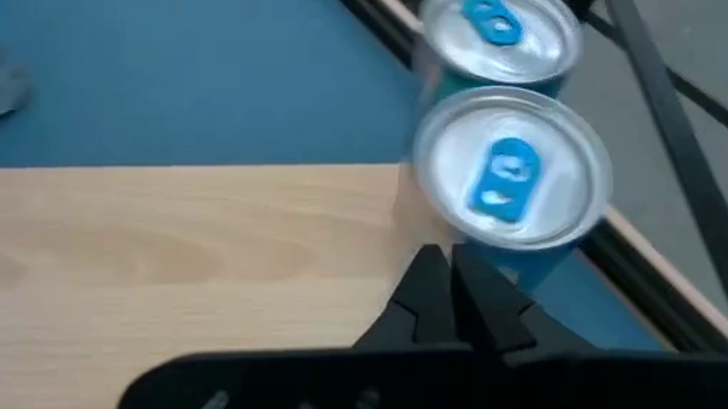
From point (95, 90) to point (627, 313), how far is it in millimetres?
397

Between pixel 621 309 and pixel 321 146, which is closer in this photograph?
pixel 621 309

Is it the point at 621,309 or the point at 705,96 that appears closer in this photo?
the point at 621,309

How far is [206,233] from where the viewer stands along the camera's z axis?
0.261 meters

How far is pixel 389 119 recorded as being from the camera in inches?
13.21

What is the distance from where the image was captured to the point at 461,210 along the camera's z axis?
114 mm

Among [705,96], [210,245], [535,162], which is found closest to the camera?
[535,162]

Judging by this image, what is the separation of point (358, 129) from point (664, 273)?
220 mm

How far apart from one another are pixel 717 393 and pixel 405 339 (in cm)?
3.6

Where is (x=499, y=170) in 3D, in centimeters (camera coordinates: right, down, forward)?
(3.6, -0.9, 11.8)

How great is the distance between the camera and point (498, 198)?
115 mm

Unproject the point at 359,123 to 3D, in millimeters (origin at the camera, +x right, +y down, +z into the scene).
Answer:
(-2, -59, 335)

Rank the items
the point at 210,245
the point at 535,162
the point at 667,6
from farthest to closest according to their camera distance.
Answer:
the point at 667,6, the point at 210,245, the point at 535,162

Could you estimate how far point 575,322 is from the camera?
0.271 m

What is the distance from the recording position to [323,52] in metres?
0.372

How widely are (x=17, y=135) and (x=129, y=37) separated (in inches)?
4.33

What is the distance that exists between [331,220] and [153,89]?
18.9 cm

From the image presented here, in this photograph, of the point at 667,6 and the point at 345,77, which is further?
the point at 667,6

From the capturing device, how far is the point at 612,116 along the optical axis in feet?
4.569

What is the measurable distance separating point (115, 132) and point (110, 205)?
0.088 metres

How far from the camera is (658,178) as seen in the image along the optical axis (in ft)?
4.186

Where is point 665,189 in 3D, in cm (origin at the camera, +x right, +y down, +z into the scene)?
(86.9, -4.2, 125.6)

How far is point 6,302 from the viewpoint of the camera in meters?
0.243
